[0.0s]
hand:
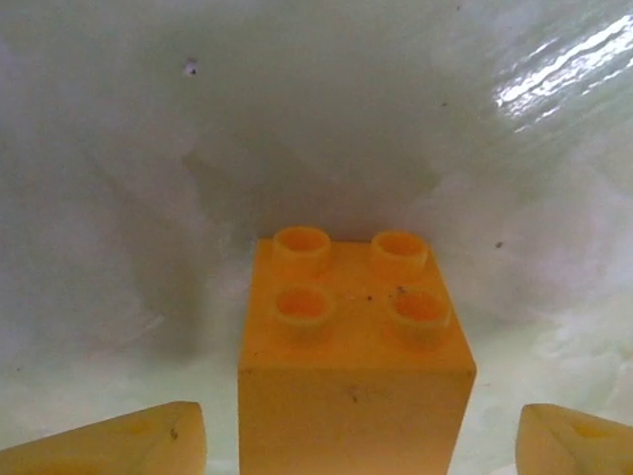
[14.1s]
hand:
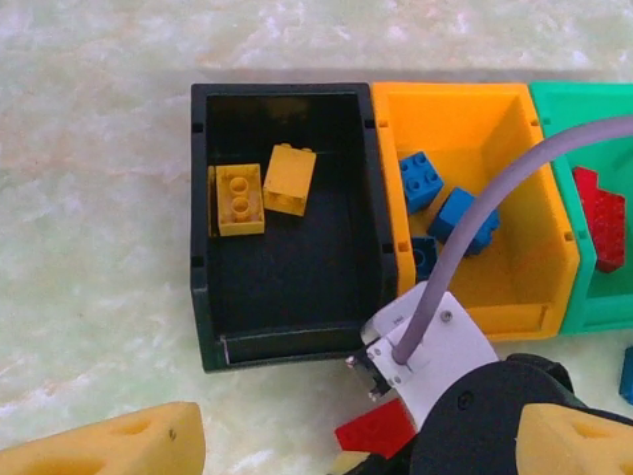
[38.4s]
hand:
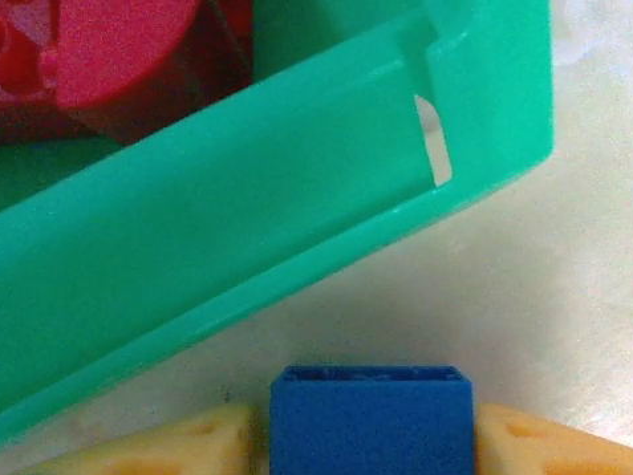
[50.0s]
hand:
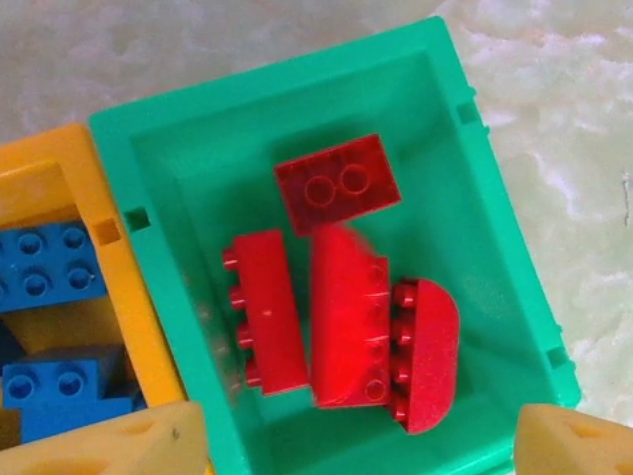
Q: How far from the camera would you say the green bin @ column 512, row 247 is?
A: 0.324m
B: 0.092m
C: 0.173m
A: C: 0.173m
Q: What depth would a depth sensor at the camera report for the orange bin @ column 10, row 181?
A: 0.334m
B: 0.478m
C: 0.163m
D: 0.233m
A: C: 0.163m
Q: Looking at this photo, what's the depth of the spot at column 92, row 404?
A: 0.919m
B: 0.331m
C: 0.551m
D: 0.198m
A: D: 0.198m
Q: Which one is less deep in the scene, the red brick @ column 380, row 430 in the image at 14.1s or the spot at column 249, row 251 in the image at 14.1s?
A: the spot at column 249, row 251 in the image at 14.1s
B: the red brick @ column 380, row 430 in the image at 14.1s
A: B: the red brick @ column 380, row 430 in the image at 14.1s
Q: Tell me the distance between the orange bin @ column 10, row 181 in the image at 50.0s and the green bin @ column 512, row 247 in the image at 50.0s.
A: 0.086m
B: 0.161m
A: B: 0.161m
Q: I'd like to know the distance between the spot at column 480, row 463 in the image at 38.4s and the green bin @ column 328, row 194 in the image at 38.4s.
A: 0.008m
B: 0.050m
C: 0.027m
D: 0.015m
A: B: 0.050m
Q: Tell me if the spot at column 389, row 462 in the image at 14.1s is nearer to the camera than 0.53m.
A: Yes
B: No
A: A: Yes
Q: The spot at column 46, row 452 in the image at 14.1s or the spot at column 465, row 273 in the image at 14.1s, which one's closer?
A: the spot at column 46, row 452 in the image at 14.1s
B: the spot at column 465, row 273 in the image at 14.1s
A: A: the spot at column 46, row 452 in the image at 14.1s
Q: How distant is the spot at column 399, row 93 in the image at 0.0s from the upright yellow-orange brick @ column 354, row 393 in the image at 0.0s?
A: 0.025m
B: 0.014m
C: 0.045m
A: C: 0.045m
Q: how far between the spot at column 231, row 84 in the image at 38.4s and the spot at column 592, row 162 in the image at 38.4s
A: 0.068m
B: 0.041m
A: A: 0.068m
